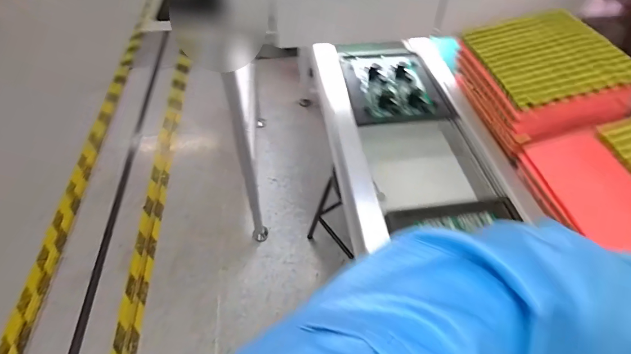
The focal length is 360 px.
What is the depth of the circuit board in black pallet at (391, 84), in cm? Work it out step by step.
Endpoints: (342, 56), (455, 116)
Physical size ≈ 31.8 cm
Size in the image = √((455 − 342)² + (116 − 56)²) = 128 px
Depth = focal length × physical size ÷ size in the image = 360 × 31.8 ÷ 128 = 89.4 cm
